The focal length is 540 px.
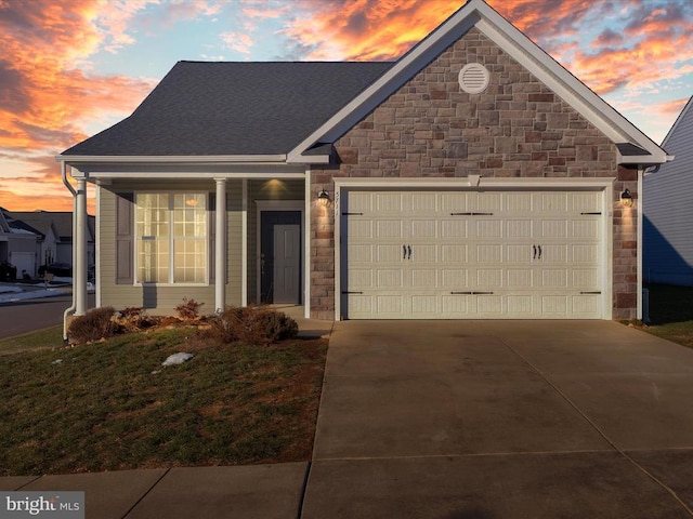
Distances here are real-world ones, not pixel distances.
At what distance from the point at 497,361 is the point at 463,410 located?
2080 mm

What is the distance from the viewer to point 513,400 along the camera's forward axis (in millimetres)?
5855

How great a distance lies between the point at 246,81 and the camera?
580 inches

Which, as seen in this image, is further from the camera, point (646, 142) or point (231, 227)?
point (231, 227)

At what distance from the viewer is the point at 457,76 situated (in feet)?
34.4

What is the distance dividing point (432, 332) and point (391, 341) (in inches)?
40.2

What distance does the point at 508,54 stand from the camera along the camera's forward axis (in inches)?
411

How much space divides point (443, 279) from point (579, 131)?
155 inches

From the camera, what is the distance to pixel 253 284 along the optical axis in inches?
512

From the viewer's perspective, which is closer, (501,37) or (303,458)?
(303,458)

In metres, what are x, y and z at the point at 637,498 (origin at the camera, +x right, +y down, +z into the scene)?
(2.02, 1.66, 3.72)

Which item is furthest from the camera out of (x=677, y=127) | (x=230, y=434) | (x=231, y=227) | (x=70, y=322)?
(x=677, y=127)

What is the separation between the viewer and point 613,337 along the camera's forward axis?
903cm

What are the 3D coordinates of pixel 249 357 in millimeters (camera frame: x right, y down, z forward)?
(-1393, 1409, 7703)

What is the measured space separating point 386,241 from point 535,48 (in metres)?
4.63

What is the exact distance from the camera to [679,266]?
78.2 feet

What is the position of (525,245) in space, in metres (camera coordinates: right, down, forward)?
(3.59, -0.27, 10.73)

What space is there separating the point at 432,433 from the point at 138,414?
314 centimetres

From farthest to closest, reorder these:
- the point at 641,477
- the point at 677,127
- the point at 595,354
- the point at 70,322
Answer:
the point at 677,127, the point at 70,322, the point at 595,354, the point at 641,477

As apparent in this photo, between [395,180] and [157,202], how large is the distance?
18.8ft

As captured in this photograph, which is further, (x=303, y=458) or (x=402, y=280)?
(x=402, y=280)

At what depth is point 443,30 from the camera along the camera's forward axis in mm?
10156

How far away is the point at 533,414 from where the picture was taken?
5.43 metres
